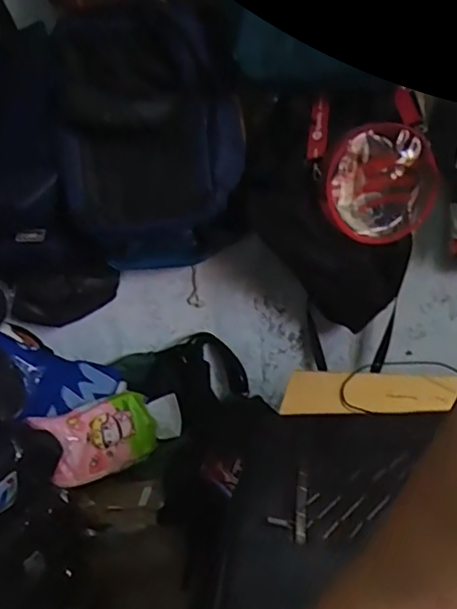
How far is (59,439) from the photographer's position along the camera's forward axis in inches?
44.83

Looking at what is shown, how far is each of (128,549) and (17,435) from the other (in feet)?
1.251

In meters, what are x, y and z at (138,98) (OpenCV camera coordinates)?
(-0.170, -0.386, 1.072)

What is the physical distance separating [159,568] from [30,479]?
1.315 ft

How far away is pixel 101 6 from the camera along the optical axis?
103.5cm

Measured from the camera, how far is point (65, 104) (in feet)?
3.352

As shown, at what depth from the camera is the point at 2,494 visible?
1.005 m

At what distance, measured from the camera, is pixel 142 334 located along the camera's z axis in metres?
1.443

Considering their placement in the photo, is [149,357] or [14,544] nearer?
[14,544]

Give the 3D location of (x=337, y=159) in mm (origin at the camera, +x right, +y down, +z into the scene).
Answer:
(191, -255, 994)

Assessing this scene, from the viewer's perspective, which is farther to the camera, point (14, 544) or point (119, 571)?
point (119, 571)

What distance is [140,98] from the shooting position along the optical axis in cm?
107.3

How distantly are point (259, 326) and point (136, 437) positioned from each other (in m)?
0.390

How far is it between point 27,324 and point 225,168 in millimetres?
694

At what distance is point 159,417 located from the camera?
1303 millimetres

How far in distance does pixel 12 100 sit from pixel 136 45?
12.48 inches

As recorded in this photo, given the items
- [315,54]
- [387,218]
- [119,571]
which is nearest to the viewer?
[315,54]

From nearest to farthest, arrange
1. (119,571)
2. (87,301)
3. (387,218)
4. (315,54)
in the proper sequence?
1. (315,54)
2. (387,218)
3. (119,571)
4. (87,301)

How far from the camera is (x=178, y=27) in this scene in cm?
97.9

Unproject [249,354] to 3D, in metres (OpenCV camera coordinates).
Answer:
(0.052, 0.124, 1.409)

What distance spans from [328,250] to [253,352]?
0.427 metres

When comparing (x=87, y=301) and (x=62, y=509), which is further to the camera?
(x=87, y=301)

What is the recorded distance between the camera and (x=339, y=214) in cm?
101.8
